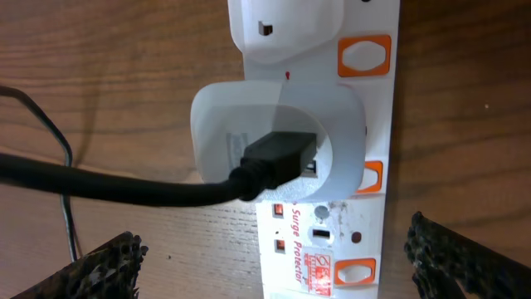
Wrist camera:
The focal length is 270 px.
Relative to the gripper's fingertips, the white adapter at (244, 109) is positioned one centimetre left, four centimetres up and two centimetres forward.
